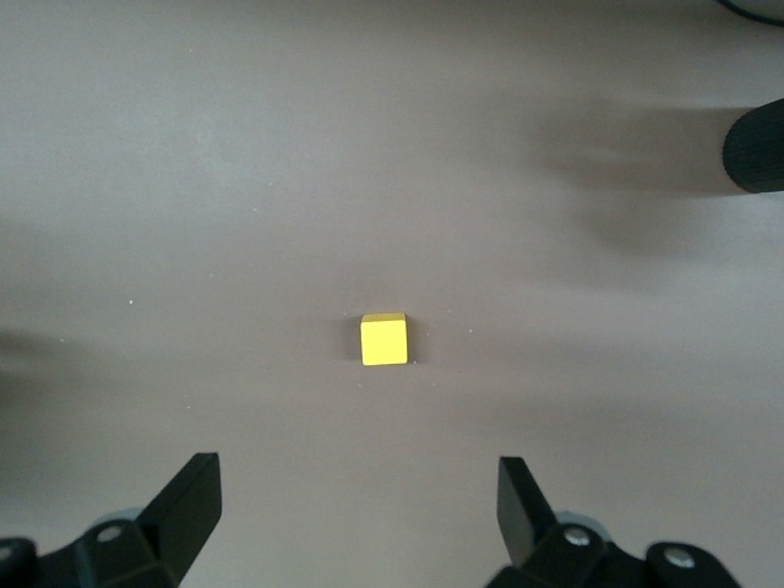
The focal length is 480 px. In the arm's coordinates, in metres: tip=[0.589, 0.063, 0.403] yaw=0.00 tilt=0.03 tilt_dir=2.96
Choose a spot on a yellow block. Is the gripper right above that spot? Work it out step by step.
Yellow block: at (382, 331)
Spot straight below the gripper: (392, 308)
Gap right in the picture ≈ -0.010 m
Gap up in the picture ≈ -0.019 m
Picture right, in the arm's axes = (cos(yaw), sin(yaw)) = (cos(0.00), sin(0.00)) = (1.000, 0.000)
Picture up, in the arm's axes = (-sin(yaw), cos(yaw)) = (0.000, 1.000)
Move = gap right · picture right + gap up · picture up = -0.010 · (1.000, 0.000) + (-0.019) · (0.000, 1.000) = (-0.010, -0.019) m
Target = tip + move = (0.589, 0.063) + (-0.010, -0.019) = (0.579, 0.044) m
Distance to move = √((-0.010)² + (-0.019)²) = 0.021 m
Lined up (within 0.02 m)? 0.021 ≥ 0.02, so no
